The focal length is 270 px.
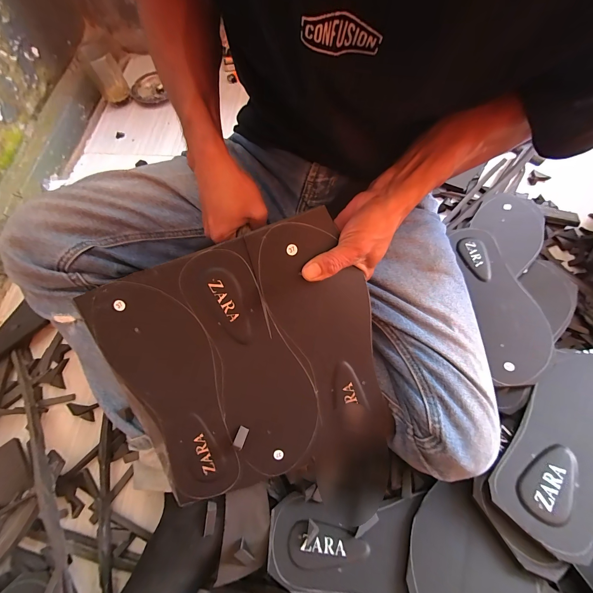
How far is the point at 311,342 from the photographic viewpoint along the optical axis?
0.281 meters

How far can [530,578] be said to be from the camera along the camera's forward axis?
0.234 m

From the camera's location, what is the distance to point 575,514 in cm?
24.1

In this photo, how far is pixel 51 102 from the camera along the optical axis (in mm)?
577

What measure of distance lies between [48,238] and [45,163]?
1.333 feet

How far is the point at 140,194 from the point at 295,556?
43.8cm

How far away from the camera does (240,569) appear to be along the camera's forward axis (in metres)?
0.268

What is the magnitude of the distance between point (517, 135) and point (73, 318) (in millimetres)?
519

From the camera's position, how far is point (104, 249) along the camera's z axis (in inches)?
12.48

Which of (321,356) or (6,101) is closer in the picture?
(321,356)

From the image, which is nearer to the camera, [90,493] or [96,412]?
[90,493]

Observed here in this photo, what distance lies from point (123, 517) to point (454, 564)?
0.380 m

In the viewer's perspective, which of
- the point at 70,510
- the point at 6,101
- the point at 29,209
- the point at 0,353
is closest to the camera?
the point at 29,209

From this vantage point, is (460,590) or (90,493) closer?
(460,590)

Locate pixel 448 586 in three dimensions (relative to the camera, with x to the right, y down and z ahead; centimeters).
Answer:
(13.6, 25.9, 23.9)

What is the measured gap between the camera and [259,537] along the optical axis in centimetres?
28.4

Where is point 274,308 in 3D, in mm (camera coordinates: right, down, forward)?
(-22, 12, 270)

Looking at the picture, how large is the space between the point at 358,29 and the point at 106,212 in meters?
0.308

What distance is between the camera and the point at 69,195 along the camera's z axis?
1.010 ft

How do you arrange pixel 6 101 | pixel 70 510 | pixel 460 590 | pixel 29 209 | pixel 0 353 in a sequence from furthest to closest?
pixel 6 101 → pixel 0 353 → pixel 70 510 → pixel 29 209 → pixel 460 590

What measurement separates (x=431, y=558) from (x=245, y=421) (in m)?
0.219

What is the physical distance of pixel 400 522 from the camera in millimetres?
284

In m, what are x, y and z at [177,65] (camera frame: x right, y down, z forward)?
(-0.117, -0.227, 0.262)
